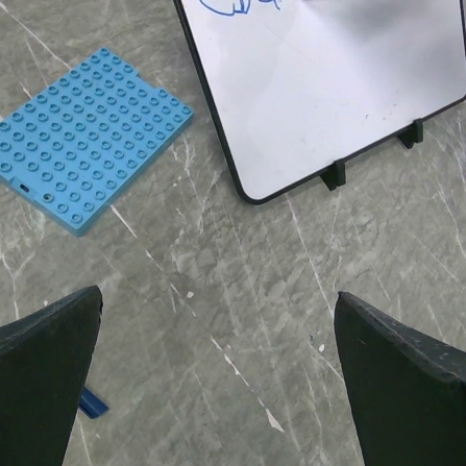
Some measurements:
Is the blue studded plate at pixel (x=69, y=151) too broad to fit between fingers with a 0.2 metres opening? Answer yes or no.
no
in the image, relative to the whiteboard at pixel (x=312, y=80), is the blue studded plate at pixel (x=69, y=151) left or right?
left
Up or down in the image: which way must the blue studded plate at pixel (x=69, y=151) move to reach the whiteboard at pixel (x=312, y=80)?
up
